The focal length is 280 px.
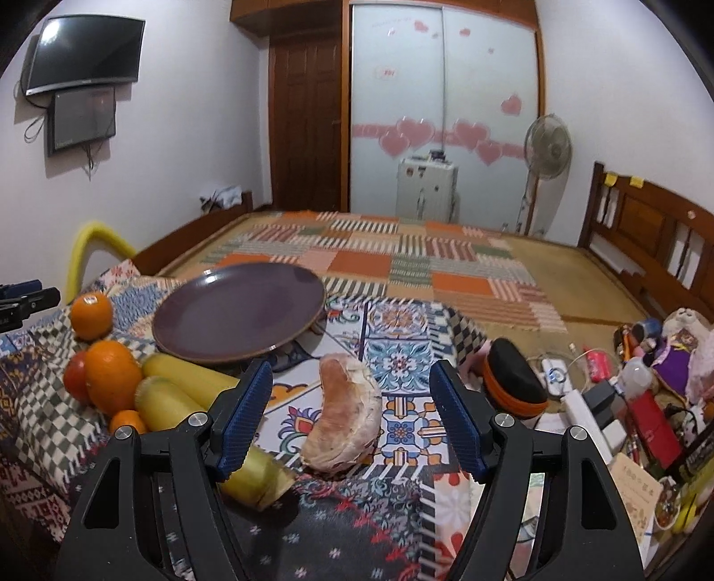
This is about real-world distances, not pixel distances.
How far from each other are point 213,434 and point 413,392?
171mm

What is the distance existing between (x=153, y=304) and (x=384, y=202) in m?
1.967

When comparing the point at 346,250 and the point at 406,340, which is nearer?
the point at 406,340

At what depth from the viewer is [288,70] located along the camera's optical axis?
80.11 inches

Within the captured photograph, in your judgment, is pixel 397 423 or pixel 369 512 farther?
pixel 397 423

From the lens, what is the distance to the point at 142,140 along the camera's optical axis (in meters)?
1.066

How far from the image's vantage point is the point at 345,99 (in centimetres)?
164.2

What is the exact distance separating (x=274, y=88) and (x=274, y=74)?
0.544 ft

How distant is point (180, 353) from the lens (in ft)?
0.678

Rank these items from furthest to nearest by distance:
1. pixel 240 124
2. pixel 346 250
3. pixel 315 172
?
pixel 315 172 > pixel 240 124 > pixel 346 250

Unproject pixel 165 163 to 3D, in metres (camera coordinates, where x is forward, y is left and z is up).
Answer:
(1.315, 1.162, 0.843)

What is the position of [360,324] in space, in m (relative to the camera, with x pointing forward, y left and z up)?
(0.284, -0.012, -0.028)

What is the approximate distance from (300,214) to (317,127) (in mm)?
1562

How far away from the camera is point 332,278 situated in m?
0.765

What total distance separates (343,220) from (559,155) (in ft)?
4.597

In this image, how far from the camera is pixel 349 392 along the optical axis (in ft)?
0.592

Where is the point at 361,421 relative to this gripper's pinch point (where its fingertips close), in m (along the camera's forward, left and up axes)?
(0.030, -0.007, -0.040)

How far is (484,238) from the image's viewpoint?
3.616 feet

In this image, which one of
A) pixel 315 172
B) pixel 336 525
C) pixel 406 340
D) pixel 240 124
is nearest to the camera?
pixel 336 525

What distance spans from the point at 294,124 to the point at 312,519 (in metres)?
2.930

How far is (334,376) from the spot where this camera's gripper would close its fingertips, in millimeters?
77

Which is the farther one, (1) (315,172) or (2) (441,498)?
(1) (315,172)

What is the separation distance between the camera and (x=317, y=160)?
249.6 centimetres

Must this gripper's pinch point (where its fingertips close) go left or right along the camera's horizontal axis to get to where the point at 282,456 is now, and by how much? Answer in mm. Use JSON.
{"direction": "left", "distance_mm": 45}

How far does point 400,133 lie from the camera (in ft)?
5.774

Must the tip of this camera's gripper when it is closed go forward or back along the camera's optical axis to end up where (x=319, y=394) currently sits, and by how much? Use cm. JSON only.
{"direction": "forward", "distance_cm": 7.6}

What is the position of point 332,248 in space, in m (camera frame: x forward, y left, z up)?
(0.952, 0.056, 0.168)
